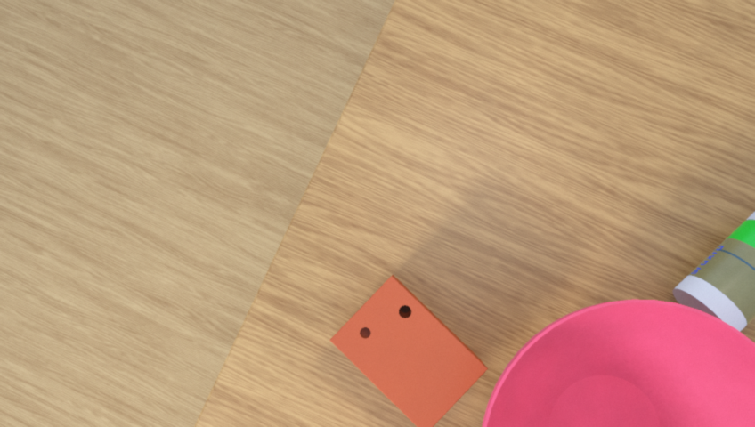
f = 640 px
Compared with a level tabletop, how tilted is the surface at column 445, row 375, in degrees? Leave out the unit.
0
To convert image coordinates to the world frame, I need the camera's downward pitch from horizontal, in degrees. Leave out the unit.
85
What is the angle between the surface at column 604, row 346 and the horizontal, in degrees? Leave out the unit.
41
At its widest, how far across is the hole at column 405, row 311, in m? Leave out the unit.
0.01
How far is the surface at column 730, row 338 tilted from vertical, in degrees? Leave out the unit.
11
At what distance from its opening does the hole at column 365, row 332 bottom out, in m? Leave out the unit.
0.01
